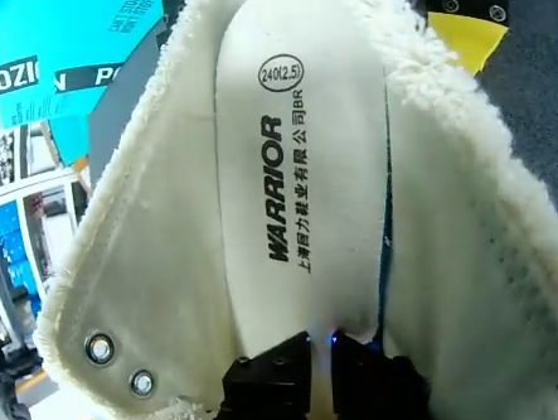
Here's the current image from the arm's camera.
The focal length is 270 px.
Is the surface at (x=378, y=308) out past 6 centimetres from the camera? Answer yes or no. Yes.
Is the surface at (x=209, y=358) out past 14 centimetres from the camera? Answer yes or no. No.
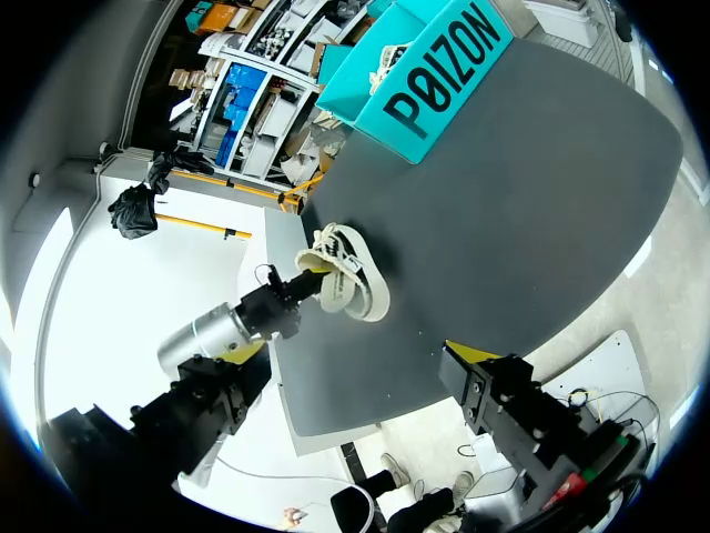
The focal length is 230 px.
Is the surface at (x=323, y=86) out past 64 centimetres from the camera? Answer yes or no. Yes.
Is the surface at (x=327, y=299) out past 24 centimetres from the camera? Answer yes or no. Yes.
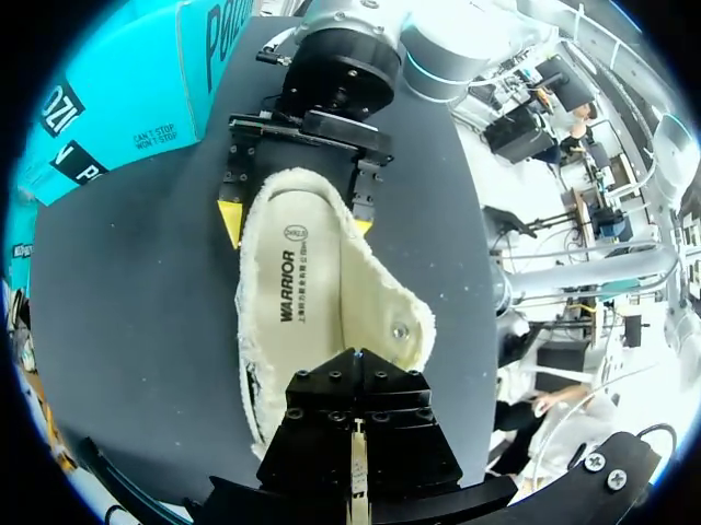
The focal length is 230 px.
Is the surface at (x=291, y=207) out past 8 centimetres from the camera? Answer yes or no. Yes.
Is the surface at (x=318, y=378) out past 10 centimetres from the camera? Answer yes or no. No.
